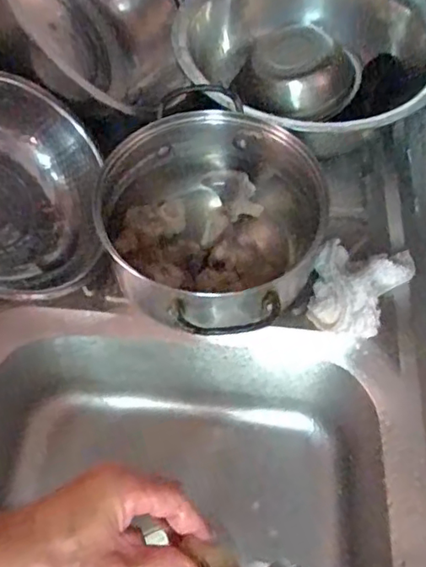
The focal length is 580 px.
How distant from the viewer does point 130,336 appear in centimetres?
63.3

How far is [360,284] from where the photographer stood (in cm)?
57.6

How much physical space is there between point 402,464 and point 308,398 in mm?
160

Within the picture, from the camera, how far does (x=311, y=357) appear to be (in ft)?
2.021

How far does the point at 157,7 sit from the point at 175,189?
27.6cm

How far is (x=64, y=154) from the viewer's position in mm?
662

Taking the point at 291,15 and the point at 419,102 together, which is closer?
the point at 419,102

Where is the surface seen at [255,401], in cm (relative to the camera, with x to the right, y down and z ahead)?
(5.1, 14.4, 71.2)

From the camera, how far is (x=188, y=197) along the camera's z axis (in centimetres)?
65.2

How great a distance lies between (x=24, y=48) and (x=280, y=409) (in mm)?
498

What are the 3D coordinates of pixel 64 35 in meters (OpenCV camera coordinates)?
(-0.201, -0.335, 0.771)

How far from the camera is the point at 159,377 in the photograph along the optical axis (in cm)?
70.1

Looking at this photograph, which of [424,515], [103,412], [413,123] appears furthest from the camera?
[413,123]

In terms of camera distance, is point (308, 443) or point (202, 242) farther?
point (308, 443)

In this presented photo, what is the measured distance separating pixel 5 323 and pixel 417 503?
44.0cm

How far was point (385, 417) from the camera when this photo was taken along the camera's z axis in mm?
577

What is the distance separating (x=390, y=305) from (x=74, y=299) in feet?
1.127

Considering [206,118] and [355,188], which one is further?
[355,188]

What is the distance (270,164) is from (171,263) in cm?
16.3

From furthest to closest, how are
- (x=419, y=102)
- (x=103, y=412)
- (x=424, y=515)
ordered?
1. (x=103, y=412)
2. (x=419, y=102)
3. (x=424, y=515)

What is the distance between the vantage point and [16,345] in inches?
24.27

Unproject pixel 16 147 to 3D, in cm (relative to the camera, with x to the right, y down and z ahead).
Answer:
(-21.7, -15.0, 63.2)

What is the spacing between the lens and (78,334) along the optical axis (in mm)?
630
